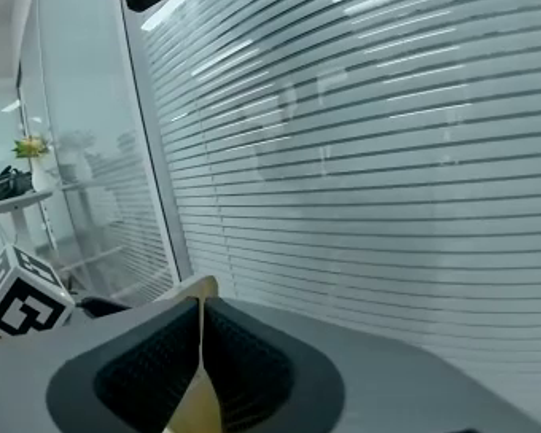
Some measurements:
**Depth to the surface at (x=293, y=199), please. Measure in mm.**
391 mm.

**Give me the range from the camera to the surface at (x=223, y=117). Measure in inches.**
15.3 in.

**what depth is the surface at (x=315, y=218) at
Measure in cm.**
38.5 cm.

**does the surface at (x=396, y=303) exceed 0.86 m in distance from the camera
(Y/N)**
N.

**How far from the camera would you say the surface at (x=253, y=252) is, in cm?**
47.8 cm.

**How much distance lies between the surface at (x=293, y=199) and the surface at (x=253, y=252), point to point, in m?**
0.147 m.

